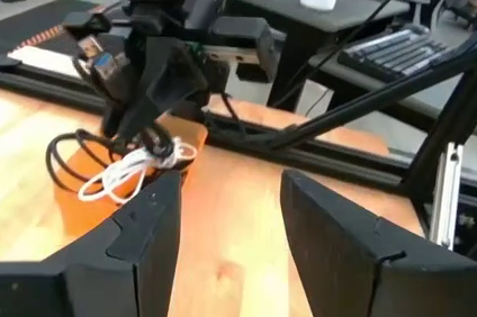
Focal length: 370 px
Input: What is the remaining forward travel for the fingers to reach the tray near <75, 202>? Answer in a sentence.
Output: Along the tool axis, the tray near <75, 202> sits beyond the tool tip by 8.2 inches.
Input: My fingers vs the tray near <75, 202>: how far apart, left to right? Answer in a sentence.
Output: To line the gripper up with the tray near <75, 202>, it needs to move 5.0 inches to the left.
